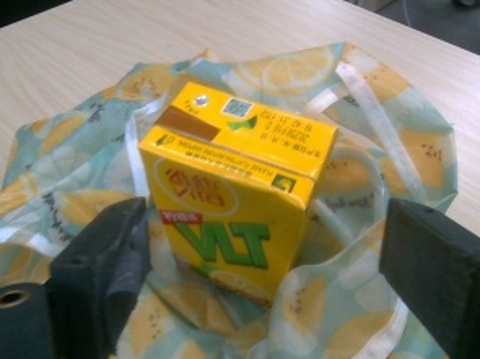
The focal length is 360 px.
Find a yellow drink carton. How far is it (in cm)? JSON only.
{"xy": [236, 153], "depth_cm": 12.3}
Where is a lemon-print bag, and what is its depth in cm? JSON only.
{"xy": [337, 337], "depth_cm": 12.1}
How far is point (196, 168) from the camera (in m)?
0.121
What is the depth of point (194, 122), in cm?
13.1
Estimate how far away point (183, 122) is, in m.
0.131
